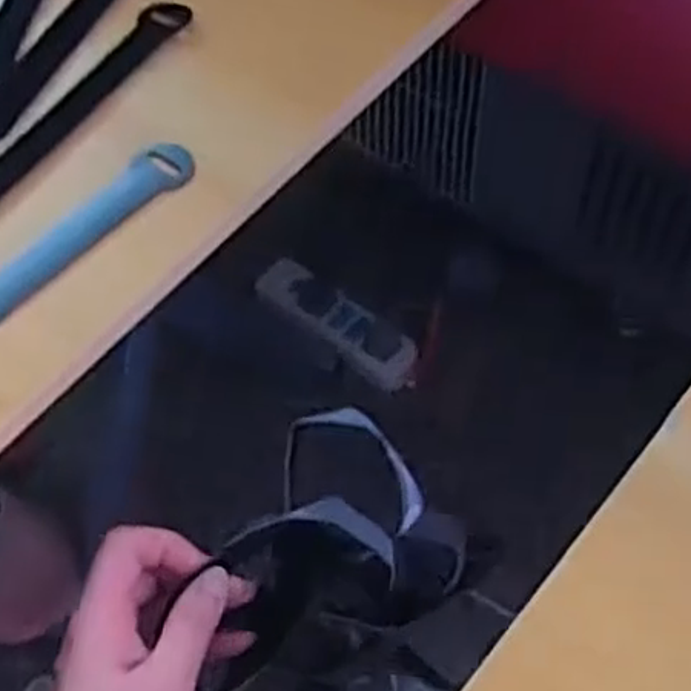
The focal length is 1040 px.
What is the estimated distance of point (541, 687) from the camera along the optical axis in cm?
37.2

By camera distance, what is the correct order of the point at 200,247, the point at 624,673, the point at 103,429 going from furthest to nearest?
the point at 103,429 → the point at 200,247 → the point at 624,673

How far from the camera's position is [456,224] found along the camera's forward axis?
3.863 ft

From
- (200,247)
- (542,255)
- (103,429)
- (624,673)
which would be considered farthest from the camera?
(542,255)

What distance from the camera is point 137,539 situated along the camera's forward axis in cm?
42.2

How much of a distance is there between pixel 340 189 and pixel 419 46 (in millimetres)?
668

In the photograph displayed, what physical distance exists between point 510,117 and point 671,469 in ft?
2.02

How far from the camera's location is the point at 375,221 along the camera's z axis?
3.971 ft

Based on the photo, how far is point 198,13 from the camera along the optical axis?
564 mm

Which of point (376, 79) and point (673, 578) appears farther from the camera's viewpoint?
point (376, 79)

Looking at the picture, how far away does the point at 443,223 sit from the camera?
1.18 meters

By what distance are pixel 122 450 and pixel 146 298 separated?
0.31m

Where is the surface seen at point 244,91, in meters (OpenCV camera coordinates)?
(-0.049, -0.124, 0.523)

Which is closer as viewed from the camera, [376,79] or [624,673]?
[624,673]

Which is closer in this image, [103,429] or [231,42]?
[231,42]

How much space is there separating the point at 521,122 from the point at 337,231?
11.97 inches

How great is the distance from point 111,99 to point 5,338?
14.9cm

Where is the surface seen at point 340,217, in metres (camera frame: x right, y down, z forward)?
(-0.005, -0.147, 1.216)

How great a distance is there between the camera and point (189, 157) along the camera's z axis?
49.9cm

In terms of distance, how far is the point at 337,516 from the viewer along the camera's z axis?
43.2 centimetres

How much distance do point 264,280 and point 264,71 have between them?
1.964 feet

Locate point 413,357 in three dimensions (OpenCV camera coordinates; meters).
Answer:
(0.070, 0.012, 1.064)

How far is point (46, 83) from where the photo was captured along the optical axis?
53.2 centimetres
